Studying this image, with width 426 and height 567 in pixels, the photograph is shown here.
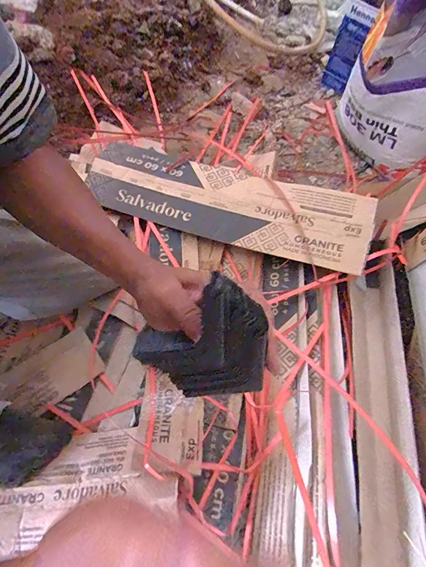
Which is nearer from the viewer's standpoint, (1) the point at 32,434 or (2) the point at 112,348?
(1) the point at 32,434

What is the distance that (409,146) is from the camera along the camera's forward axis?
0.751 metres

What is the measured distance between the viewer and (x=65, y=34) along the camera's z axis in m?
0.836

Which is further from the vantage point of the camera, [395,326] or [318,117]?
[318,117]

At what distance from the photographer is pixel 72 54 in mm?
829

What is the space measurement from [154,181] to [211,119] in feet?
1.179

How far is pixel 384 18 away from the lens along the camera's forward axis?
0.625 metres

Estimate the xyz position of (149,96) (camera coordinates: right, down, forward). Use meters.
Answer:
(-0.179, -0.524, 0.900)

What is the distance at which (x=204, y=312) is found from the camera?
0.280 metres

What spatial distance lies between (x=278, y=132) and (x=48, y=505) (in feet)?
3.224

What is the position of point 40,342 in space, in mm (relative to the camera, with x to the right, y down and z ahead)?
(-318, 108, 593)

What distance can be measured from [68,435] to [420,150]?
36.51 inches

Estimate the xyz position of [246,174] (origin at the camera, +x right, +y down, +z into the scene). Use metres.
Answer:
(0.074, -0.239, 0.705)

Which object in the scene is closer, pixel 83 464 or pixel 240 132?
pixel 83 464

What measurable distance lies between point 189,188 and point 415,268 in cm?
47.8

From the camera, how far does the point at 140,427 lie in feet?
1.639

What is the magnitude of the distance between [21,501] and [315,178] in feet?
2.931

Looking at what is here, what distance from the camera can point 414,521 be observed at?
1.359ft

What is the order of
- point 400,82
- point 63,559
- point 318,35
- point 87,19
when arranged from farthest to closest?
1. point 318,35
2. point 87,19
3. point 400,82
4. point 63,559

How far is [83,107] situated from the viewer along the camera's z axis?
2.719ft

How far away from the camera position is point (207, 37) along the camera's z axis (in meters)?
1.043

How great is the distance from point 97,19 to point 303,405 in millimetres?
1120

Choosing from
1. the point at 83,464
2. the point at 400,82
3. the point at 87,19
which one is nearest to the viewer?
the point at 83,464
